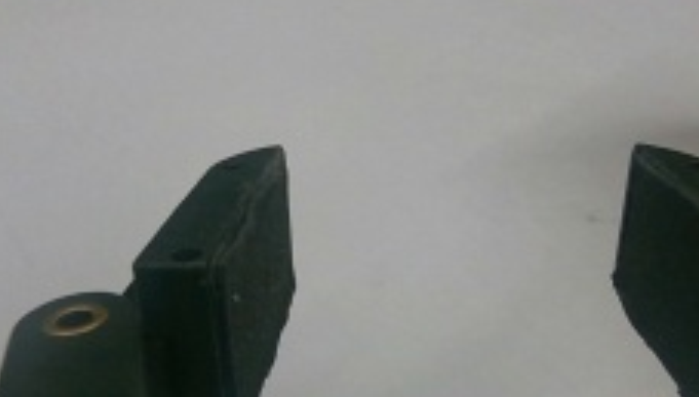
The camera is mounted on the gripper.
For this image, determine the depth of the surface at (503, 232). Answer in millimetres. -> 235 millimetres.
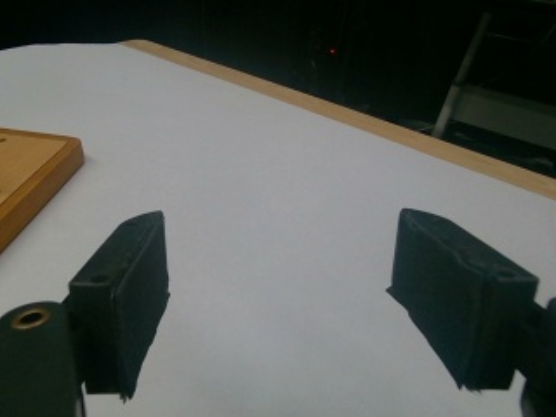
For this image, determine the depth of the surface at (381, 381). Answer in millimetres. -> 196 millimetres.
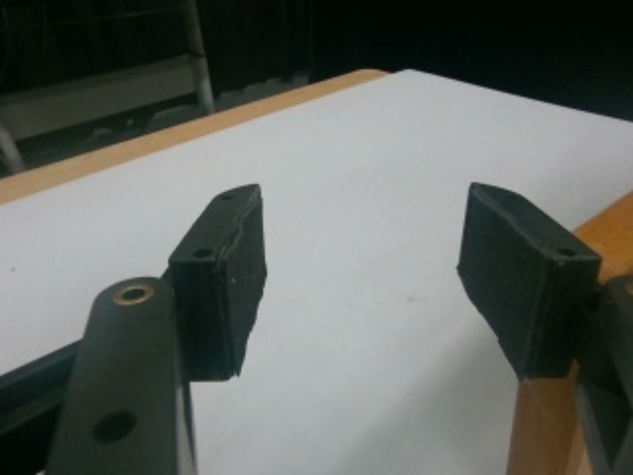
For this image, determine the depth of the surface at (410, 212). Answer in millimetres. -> 340 millimetres.
